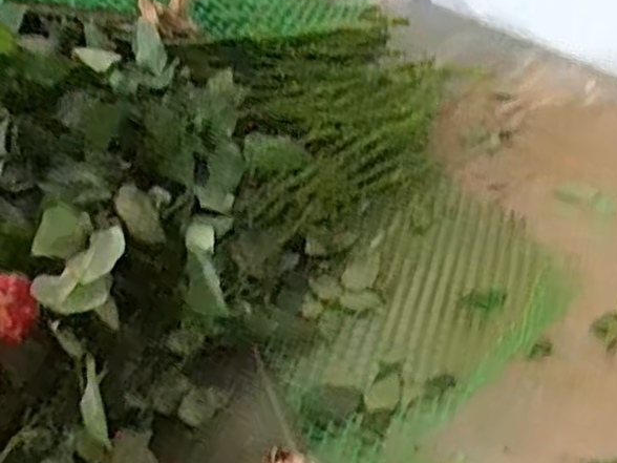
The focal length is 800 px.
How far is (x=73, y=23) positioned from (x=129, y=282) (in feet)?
1.026

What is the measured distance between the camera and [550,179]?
0.992 metres

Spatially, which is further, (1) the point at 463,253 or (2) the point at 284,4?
(2) the point at 284,4

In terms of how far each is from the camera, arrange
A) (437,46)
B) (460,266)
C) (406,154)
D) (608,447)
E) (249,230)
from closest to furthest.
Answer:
(608,447) < (249,230) < (460,266) < (406,154) < (437,46)

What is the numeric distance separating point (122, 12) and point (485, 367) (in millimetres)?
539

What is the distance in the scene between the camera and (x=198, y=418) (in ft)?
2.377

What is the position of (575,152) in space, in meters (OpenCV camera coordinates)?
(0.346, -0.102, 1.033)

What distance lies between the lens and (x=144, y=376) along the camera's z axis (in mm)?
691

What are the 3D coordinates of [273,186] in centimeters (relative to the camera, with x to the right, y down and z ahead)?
(-3.7, -4.8, 83.9)

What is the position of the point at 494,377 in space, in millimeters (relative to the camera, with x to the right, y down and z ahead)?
(179, 140, 771)

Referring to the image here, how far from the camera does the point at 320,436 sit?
713 millimetres

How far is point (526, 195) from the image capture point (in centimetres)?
96.4

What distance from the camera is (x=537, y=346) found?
79.9 cm

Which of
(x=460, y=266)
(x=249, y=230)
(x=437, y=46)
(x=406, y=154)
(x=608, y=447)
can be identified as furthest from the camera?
(x=437, y=46)

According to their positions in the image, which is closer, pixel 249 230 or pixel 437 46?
pixel 249 230

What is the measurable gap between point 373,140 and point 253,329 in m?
0.308

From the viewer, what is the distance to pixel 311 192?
2.970 ft

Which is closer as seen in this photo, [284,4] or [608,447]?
[608,447]

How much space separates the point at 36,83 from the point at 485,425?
21.09 inches

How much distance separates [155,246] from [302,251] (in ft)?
0.717

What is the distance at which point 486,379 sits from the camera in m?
0.767

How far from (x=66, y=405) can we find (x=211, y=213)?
0.687ft

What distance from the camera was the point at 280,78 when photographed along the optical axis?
3.060ft
